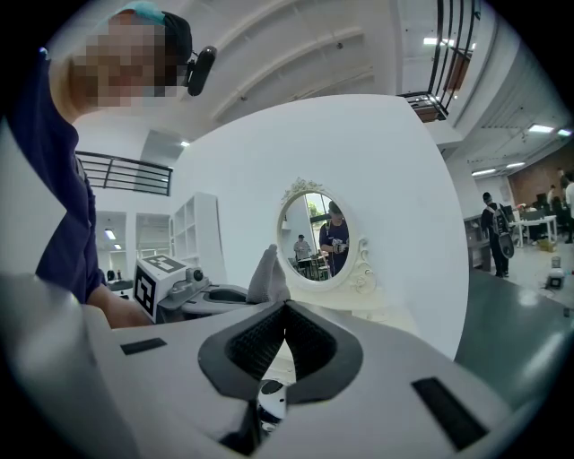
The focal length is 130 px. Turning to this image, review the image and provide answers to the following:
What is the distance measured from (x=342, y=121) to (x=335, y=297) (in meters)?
1.127

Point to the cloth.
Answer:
(267, 273)

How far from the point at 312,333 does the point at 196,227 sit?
1.369 metres

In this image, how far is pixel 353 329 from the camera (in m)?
0.063

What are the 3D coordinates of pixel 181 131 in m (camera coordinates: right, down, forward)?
(-3.560, -3.336, 3.225)

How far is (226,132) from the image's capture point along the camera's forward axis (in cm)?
139.8

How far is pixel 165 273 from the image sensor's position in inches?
5.40

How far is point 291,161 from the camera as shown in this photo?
2.967ft

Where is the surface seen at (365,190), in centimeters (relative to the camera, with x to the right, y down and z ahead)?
(43.1, -22.1, 67.3)

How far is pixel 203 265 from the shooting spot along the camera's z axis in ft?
3.648

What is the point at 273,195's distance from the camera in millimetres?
972

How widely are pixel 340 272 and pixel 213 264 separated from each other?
3.683ft

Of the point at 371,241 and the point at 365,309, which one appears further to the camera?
the point at 371,241

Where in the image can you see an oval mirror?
(318, 238)

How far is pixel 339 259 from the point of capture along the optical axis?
74.4cm

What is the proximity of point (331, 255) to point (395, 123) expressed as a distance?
932 mm

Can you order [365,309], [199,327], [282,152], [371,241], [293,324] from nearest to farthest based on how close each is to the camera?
[199,327]
[293,324]
[365,309]
[371,241]
[282,152]

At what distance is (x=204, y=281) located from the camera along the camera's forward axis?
0.184m

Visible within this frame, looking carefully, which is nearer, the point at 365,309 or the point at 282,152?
the point at 365,309
